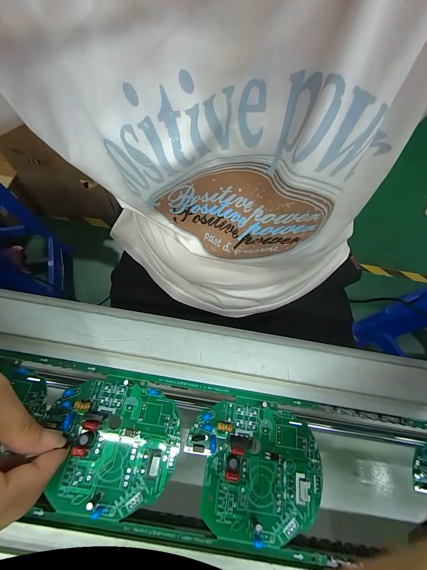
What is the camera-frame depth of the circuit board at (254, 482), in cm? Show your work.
Opposite edges: (254, 401), (254, 546)
Real size across the line of sight ≈ 10.4 cm
Size in pixels = 546 − 401 = 145 px
Focal length ≈ 250 px
Distance = focal length × real size ÷ size in pixels = 250 × 10.4 ÷ 145 = 17.9 cm
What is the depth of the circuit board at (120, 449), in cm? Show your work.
Opposite edges: (114, 376), (114, 521)
Real size across the line of sight ≈ 10.3 cm
Size in pixels = 521 − 376 = 145 px
Distance = focal length × real size ÷ size in pixels = 250 × 10.3 ÷ 145 = 17.8 cm
